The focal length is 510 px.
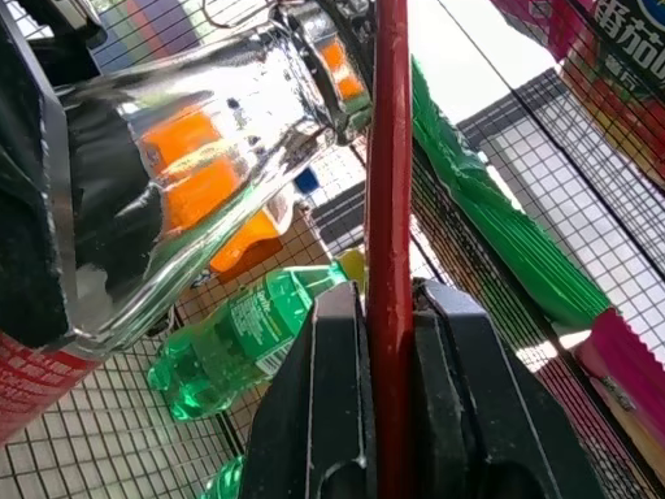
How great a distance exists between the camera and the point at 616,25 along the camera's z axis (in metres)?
0.266

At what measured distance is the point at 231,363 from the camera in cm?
32.3

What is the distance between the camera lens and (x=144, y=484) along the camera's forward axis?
0.894 feet

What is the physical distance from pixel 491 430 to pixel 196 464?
31.4 centimetres

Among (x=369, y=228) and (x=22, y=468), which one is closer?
(x=369, y=228)

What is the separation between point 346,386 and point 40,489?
0.658 ft

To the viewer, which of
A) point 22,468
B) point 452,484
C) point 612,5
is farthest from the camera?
point 612,5

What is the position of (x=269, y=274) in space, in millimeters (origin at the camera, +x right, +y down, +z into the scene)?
(-42, 17, 340)

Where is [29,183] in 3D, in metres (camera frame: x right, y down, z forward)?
(-0.039, -0.008, 0.065)

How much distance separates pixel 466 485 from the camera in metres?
0.060

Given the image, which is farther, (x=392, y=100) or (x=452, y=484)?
(x=392, y=100)

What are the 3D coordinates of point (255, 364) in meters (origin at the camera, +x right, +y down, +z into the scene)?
(-0.049, 0.072, 0.323)

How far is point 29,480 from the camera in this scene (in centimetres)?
20.2

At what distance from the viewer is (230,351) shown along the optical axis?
323mm

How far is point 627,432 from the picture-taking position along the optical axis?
0.169 metres

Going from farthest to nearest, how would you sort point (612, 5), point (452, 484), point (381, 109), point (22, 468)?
point (612, 5)
point (22, 468)
point (381, 109)
point (452, 484)

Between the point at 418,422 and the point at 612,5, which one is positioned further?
the point at 612,5

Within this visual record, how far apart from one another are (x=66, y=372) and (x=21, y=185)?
41 mm

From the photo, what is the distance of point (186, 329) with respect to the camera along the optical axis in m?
0.344

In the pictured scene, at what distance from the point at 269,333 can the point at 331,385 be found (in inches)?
10.20

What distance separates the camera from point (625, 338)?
16.4 centimetres

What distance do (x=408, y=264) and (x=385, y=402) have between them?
0.066 feet

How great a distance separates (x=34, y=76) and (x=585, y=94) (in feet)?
1.111
